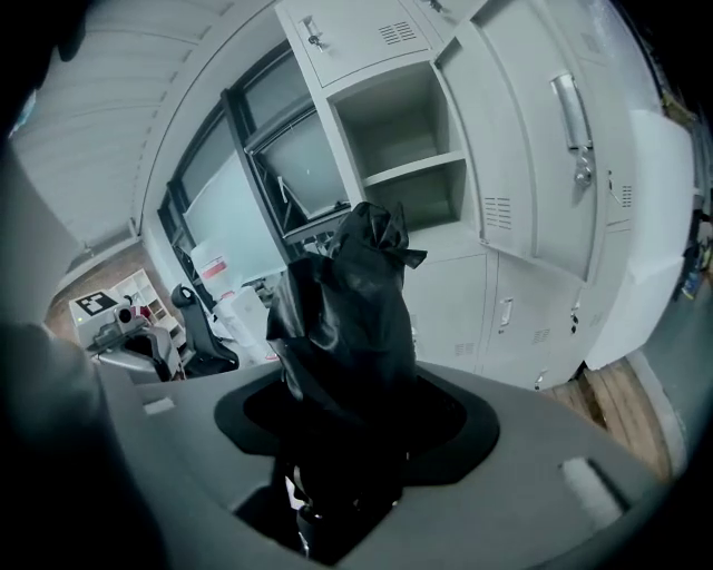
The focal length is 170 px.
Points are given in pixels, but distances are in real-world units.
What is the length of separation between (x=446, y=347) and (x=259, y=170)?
168.2 cm

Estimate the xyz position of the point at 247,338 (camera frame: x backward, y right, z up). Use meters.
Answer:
(-1.202, -0.898, -0.476)

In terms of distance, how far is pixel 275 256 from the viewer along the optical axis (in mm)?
1561

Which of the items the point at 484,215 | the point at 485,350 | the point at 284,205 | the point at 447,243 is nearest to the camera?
the point at 484,215

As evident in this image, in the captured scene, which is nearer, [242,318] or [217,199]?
[242,318]

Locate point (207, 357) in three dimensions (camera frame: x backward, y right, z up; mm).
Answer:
(-1097, -1293, -666)

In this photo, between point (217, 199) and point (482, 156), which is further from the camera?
point (217, 199)

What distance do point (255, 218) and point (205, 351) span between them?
49.22 inches

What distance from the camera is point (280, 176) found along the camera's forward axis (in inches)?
49.39

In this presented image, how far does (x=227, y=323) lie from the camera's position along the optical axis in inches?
46.25

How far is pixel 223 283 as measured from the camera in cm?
109.2

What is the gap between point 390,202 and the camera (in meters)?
0.702

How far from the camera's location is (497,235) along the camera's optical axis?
0.282 metres

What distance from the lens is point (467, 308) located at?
0.426 m

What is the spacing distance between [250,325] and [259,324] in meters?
0.086

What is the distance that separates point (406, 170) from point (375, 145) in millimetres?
414

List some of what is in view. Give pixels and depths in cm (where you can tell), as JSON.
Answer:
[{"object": "umbrella", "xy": [351, 295]}, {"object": "open locker", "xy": [403, 150], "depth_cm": 59.0}]

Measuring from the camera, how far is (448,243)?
0.397 metres
